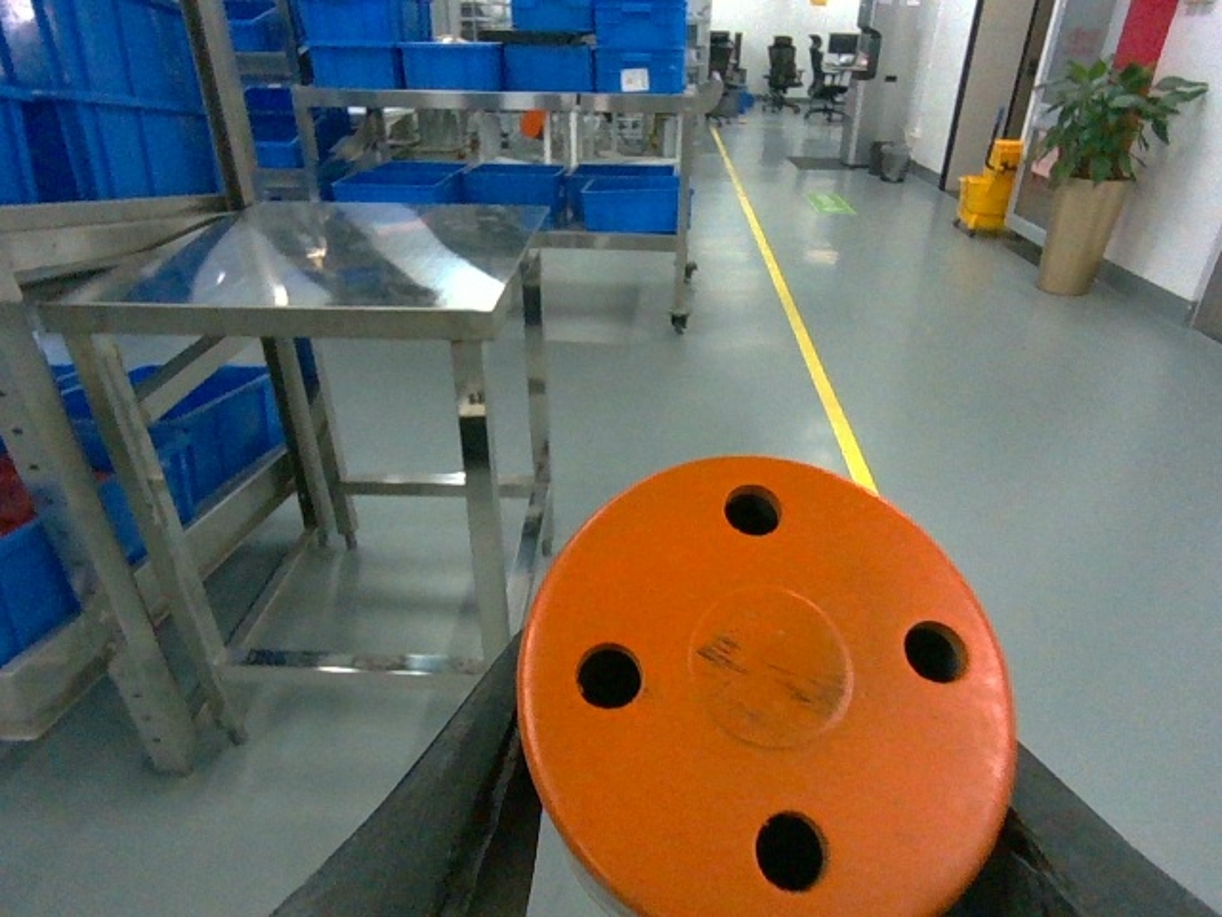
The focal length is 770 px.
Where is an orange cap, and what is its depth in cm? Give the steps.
Pixel: (766, 702)
Endpoints: (520, 687), (1009, 687)
Apparent size = 1009 - 520 = 489 px
Actual size ≈ 4.3 cm
Distance from the camera = focal length × actual size / apparent size = 770 × 4.3 / 489 = 6.8 cm
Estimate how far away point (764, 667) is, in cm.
6.6
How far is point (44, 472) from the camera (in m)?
0.936
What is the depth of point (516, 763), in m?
0.069
